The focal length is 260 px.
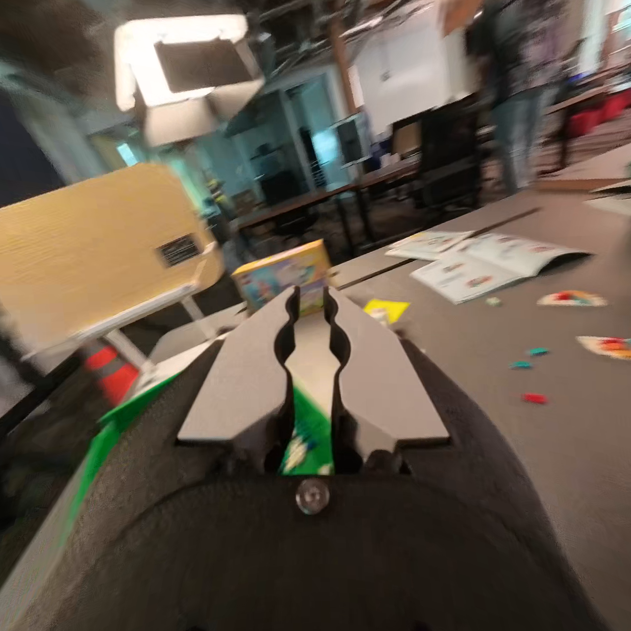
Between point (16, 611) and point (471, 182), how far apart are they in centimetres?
276.0

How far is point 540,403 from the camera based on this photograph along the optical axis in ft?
0.887

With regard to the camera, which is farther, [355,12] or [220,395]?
[355,12]

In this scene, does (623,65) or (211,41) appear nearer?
(211,41)

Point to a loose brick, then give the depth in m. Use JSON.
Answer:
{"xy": [534, 398], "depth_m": 0.274}

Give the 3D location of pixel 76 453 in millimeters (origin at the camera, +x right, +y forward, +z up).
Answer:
(-1392, 1544, -804)

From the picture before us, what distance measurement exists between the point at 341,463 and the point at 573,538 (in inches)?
6.95

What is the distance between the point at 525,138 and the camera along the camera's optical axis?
2.139 m

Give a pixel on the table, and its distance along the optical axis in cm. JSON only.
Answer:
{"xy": [526, 447], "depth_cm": 24.2}

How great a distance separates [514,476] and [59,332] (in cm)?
60.7

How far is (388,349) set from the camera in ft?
0.299

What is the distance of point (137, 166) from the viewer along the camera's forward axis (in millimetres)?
455

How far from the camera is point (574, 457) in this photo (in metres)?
0.225

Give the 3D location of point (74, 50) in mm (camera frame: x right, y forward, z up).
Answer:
(-3137, 3445, 3445)

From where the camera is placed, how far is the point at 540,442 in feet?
0.795

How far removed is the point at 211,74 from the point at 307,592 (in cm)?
64.4

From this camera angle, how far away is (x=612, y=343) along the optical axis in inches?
11.78

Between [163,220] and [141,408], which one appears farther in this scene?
[163,220]

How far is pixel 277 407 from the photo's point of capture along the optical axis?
7.1 cm
